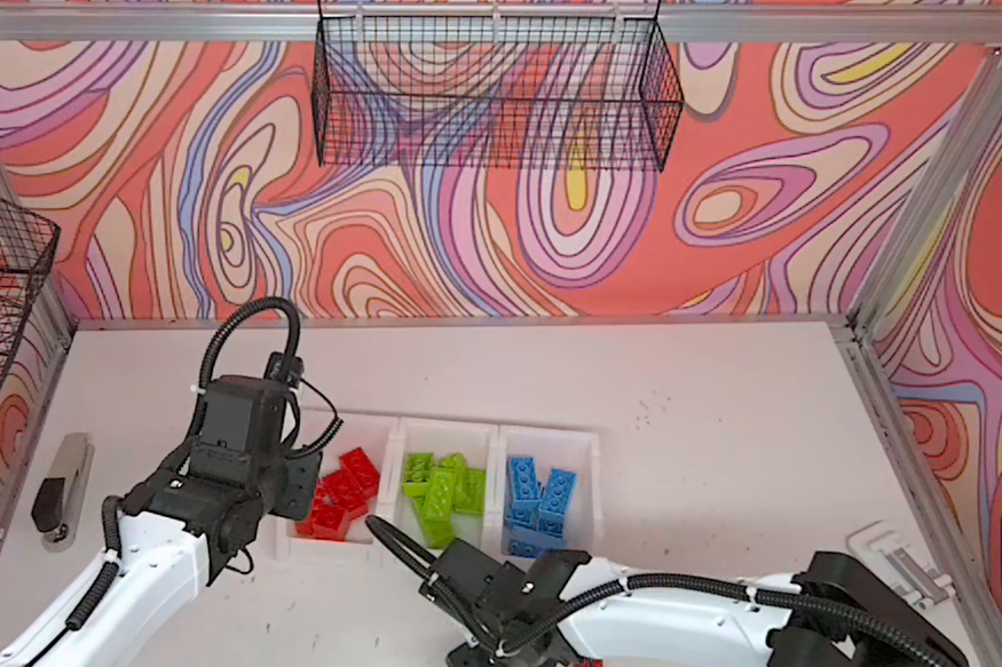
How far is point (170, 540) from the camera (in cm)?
56.2
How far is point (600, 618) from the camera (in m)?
0.601
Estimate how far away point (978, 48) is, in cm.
95.4
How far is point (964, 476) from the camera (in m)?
1.057
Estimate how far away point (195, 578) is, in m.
0.575
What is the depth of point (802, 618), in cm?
51.3
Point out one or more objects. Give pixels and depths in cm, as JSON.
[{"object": "black grey stapler", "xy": [61, 492], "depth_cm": 99.7}]
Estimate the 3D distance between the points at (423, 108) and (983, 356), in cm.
75.4
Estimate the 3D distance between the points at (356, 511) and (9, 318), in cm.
42.6
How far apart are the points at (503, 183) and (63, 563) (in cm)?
72.9
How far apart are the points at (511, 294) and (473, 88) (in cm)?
33.8
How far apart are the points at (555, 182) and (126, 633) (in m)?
0.823
